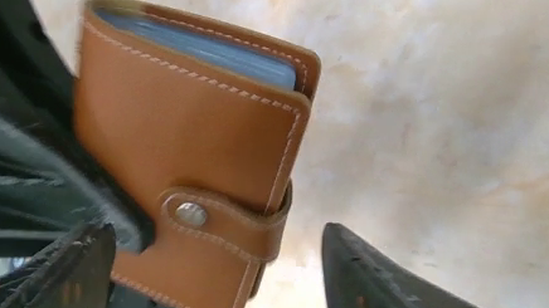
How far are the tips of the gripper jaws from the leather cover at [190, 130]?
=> 32 millimeters from the fingertips.
